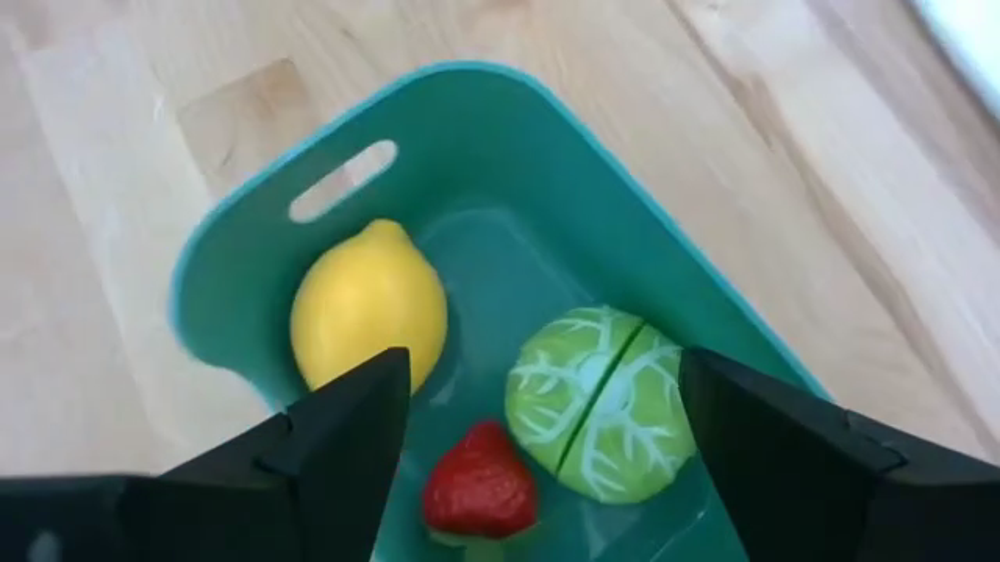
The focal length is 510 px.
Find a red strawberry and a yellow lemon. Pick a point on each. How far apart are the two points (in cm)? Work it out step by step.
Red strawberry: pixel (480, 494), depth ~ 12.9 cm
Yellow lemon: pixel (369, 306), depth ~ 13.1 cm
Offset in the image plane ~ 5.6 cm
Depth offset = 13.1 - 12.9 = 0.2 cm
Distance = sqrt(offset in the image plane**2 + depth offset**2) = sqrt(5.6**2 + 0.2**2) = 5.6 cm
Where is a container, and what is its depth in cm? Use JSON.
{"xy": [542, 234], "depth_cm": 16.9}
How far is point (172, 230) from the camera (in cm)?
18.3
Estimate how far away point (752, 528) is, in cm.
8.3
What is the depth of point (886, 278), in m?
0.172
